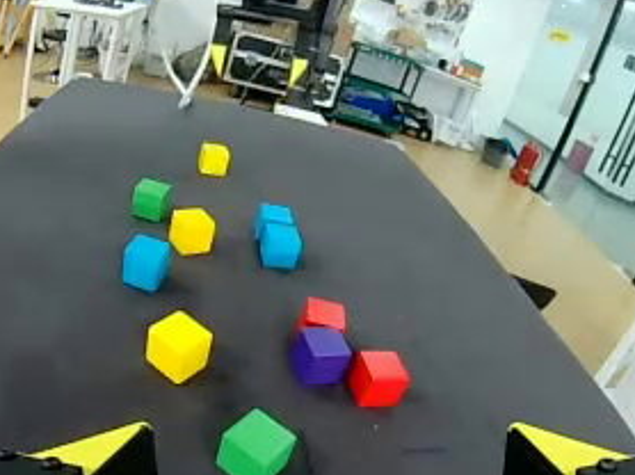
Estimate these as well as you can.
Question: i wonder if the purple cube near (x=320, y=355) is wider than 3.6 in
Answer: no

